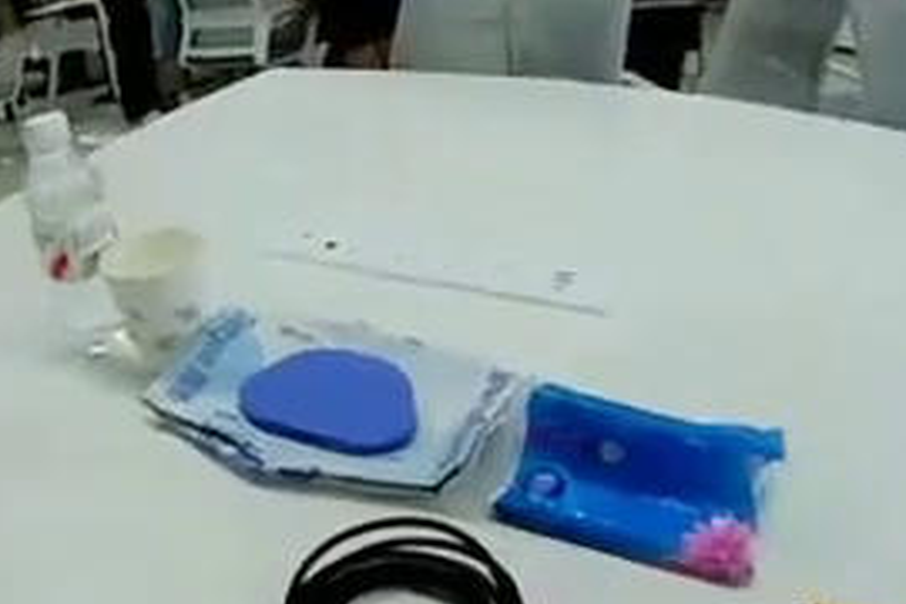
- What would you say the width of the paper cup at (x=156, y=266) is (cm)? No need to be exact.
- 6 centimetres.
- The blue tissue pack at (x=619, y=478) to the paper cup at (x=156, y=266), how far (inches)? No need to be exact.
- 13 inches.
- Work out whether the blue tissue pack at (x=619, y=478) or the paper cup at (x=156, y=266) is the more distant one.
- The paper cup.
